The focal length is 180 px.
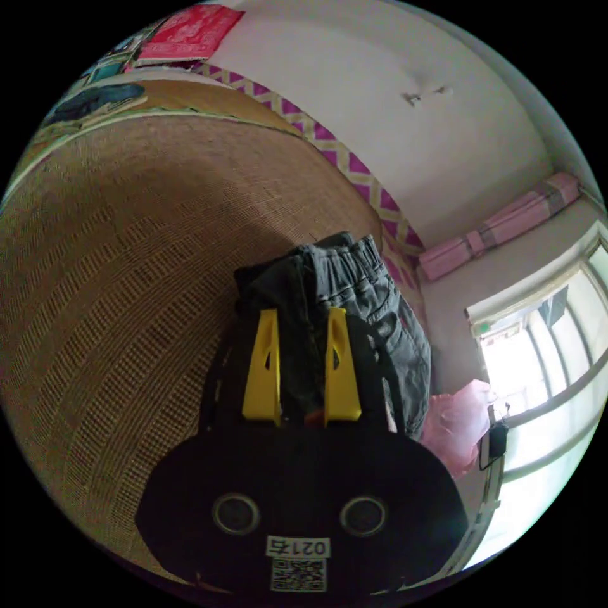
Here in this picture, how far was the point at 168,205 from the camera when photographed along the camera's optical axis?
0.227 m

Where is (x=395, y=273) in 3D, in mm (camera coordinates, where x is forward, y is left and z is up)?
(928, -506, 205)

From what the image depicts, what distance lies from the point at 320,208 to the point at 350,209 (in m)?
0.340

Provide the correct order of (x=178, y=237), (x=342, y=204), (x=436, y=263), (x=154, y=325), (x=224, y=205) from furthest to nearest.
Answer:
(x=436, y=263) > (x=342, y=204) > (x=224, y=205) > (x=178, y=237) > (x=154, y=325)

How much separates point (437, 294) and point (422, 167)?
106.3 centimetres

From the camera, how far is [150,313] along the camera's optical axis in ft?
0.559

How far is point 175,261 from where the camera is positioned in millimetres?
216

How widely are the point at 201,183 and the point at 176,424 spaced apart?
42.4 cm

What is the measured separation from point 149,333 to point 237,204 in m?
0.310

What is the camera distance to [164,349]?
170 mm

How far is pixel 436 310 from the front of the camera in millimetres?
1114

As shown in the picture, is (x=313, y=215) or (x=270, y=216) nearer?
(x=270, y=216)

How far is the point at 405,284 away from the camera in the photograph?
3.300ft

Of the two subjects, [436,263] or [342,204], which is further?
[436,263]

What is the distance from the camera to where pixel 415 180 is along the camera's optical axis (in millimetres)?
1099

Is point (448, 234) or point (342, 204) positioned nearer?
point (342, 204)

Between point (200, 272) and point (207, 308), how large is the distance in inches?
2.28

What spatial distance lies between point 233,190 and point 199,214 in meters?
0.131

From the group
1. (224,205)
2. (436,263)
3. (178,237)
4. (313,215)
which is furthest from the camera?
(436,263)

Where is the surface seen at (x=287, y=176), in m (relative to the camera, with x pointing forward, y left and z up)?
(0.543, 0.066, 0.479)

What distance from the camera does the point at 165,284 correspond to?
0.197 metres

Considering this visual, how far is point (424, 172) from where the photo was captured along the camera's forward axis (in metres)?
1.034

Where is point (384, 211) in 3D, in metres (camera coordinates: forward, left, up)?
(1.330, -0.676, 0.840)
